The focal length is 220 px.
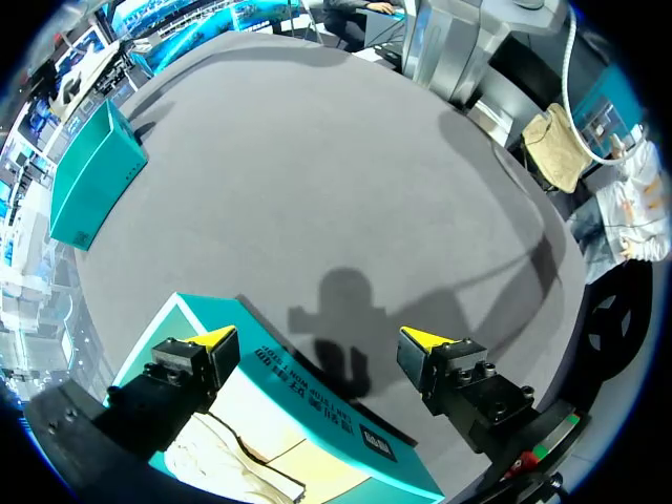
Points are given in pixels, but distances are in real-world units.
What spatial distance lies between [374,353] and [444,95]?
0.92m

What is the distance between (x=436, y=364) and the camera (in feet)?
0.24

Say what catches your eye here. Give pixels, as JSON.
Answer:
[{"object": "beige shoe", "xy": [231, 463]}]

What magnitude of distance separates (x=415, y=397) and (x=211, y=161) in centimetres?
52.7

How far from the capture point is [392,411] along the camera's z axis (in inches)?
9.97

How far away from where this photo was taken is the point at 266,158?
34.9 centimetres

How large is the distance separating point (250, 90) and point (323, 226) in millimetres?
399

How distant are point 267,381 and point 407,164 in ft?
1.22

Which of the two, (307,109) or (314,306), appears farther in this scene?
(307,109)

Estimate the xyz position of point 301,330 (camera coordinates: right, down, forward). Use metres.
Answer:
(-0.037, 0.105, 0.284)

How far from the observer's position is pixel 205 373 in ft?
0.22

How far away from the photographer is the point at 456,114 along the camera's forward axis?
0.38 m

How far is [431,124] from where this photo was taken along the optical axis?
0.37 m

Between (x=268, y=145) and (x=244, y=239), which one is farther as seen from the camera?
(x=268, y=145)

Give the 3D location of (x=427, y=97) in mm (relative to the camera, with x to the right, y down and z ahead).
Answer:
(234, -368, 397)

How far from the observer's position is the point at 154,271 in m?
0.30

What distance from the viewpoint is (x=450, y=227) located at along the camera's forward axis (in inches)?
12.54

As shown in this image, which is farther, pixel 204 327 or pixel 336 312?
pixel 336 312
